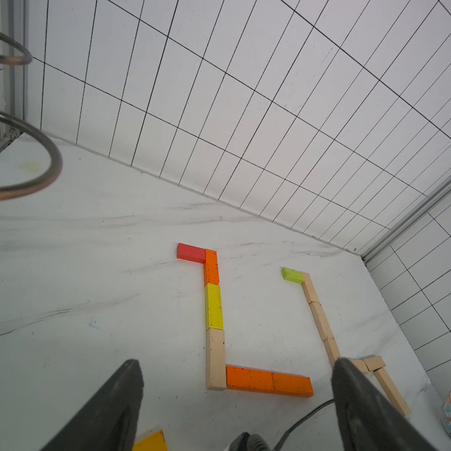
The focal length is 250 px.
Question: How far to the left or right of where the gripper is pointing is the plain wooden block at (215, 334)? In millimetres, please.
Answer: 28 mm left

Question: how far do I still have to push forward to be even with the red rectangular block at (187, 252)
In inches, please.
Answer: 15.4 in

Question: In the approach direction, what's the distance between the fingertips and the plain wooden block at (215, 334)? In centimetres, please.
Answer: 25.4 cm

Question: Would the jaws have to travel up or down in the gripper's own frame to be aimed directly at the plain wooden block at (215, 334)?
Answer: down

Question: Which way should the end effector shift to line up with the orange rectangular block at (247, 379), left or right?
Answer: right

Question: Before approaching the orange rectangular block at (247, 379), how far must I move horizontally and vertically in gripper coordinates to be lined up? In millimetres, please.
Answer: 27 mm right, 315 mm down

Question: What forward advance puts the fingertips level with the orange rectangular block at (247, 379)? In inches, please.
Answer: 8.1 in

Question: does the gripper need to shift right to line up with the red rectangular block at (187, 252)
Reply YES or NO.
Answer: NO

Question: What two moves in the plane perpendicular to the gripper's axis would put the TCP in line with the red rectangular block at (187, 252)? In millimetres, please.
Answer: 92 mm left, 200 mm down

